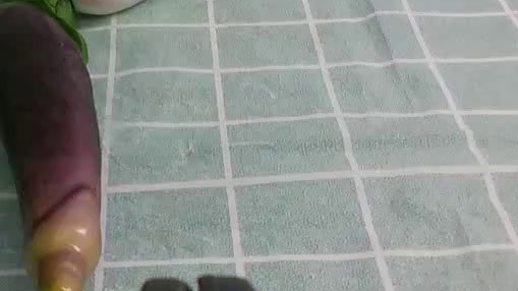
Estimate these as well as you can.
Quick check: the eggplant wider than 7 cm? Return a boolean.
Answer: False
